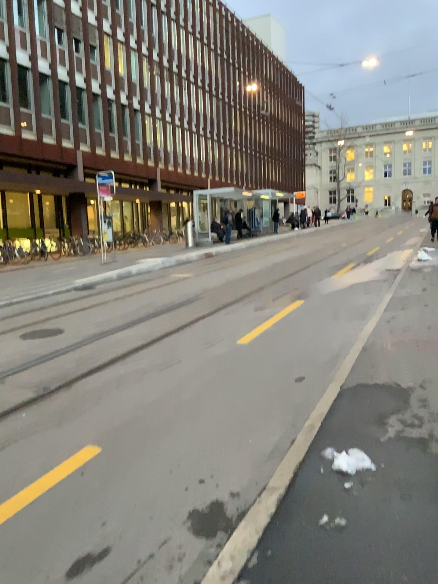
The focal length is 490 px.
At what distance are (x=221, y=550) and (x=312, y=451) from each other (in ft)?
3.39

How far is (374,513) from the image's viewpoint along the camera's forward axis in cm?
244

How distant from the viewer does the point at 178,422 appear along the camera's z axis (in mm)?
3982

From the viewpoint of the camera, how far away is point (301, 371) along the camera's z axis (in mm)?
4820

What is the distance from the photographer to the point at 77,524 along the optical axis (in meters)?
2.69

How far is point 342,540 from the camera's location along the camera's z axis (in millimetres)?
2229

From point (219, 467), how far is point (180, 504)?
0.46 m

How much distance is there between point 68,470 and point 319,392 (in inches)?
85.7

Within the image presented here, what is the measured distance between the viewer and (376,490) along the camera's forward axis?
2.64m

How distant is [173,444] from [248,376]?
56.3 inches

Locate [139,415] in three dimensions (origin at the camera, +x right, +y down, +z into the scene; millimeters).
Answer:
(-677, 1113, 4176)

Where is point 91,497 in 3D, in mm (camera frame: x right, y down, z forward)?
(-770, 1287, 2955)

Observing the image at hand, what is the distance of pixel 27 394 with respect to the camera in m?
4.65

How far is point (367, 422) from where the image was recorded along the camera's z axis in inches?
138

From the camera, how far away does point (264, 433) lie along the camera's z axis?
3.65 metres

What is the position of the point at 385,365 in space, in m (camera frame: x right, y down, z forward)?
(1.64, 0.78, 4.76)
